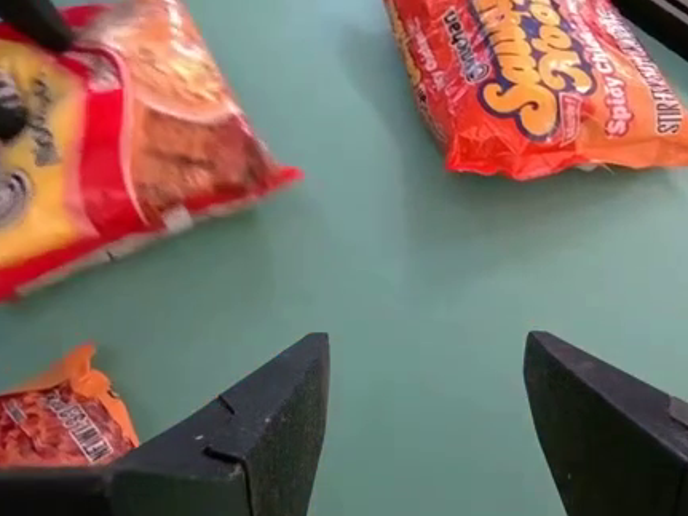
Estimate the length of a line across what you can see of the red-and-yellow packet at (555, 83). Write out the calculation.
Real size ~ 11.9 cm
Edge pixels: (411, 83), (668, 83)
Size in pixels = 668 - 411 = 257 px
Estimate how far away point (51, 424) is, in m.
0.15
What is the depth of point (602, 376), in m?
0.09
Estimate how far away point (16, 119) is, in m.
0.20
